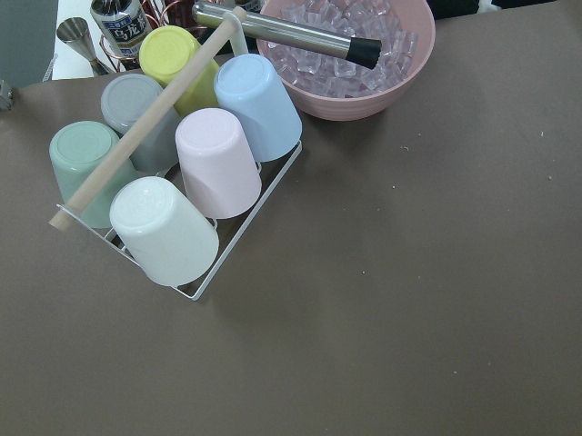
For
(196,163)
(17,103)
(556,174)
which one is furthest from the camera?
(17,103)

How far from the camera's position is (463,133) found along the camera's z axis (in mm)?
521

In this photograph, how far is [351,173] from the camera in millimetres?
512

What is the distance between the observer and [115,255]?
494 millimetres

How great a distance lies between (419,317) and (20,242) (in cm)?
47.2

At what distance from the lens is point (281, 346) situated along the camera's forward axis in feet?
1.456

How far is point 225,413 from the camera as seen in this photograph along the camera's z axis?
1.390 ft

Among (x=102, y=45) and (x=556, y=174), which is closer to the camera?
(x=556, y=174)

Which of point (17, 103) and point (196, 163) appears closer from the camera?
point (196, 163)

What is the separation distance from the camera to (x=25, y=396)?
0.442 meters

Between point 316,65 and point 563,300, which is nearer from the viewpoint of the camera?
point 563,300

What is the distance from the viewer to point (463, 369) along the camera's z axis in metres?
0.424

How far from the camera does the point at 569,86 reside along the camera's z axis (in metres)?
0.535

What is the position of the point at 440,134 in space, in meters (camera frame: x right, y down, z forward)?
(0.184, -0.106, 0.523)

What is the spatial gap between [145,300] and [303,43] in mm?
333

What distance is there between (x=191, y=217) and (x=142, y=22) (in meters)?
0.355

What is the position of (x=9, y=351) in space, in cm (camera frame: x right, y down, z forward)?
(-30.9, 14.3, 46.1)

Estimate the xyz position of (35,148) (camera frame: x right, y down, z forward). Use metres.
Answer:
(-0.337, -0.095, 0.556)

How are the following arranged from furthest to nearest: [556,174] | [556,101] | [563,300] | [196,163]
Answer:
[556,101] > [556,174] > [563,300] > [196,163]

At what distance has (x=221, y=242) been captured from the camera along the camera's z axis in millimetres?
489

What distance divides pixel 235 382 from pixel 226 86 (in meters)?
0.291

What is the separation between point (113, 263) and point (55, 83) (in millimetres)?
293

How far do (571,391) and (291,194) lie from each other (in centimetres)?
35.1
